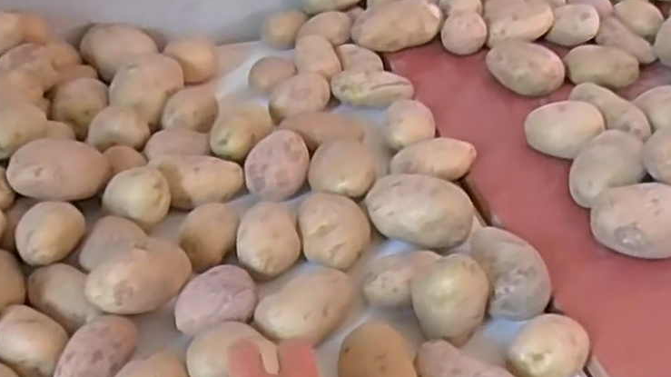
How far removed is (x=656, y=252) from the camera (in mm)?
557

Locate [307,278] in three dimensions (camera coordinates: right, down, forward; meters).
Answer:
(-0.021, 0.067, 0.517)

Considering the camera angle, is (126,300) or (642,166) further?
(642,166)

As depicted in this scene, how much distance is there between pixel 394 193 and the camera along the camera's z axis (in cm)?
57.4

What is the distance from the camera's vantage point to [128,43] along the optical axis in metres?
0.773

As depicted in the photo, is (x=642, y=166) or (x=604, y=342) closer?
(x=604, y=342)

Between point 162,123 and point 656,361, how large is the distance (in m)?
0.476

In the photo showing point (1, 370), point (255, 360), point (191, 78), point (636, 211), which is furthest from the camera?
point (191, 78)

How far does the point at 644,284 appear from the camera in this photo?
0.558 meters

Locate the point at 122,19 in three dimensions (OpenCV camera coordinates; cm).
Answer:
(-25.0, -19.8, 81.2)

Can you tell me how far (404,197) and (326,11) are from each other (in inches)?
13.03

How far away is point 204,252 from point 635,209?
13.49 inches

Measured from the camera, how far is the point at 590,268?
571 millimetres

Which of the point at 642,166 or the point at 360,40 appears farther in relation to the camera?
the point at 360,40

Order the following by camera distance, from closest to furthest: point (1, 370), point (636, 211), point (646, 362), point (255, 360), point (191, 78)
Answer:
point (255, 360)
point (1, 370)
point (646, 362)
point (636, 211)
point (191, 78)

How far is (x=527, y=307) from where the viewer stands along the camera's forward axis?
510 mm

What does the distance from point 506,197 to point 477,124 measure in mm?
108

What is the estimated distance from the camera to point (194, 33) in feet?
2.706

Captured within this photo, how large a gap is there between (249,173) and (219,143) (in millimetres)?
43

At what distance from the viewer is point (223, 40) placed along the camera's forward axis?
2.751ft

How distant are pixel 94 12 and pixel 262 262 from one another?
0.432m

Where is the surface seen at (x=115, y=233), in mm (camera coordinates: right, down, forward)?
(-174, 36, 550)

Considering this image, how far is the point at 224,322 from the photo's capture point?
50.1cm
